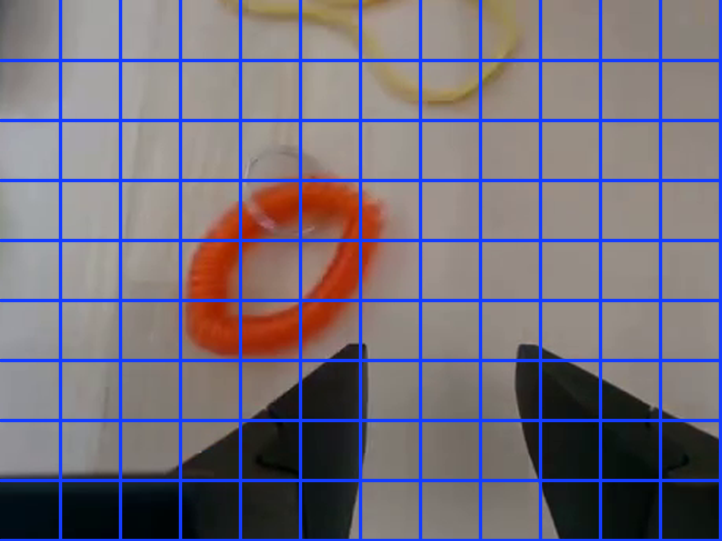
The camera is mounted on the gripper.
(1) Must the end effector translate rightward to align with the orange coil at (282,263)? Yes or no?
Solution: no
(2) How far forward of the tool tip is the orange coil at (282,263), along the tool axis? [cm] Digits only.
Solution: 4.0
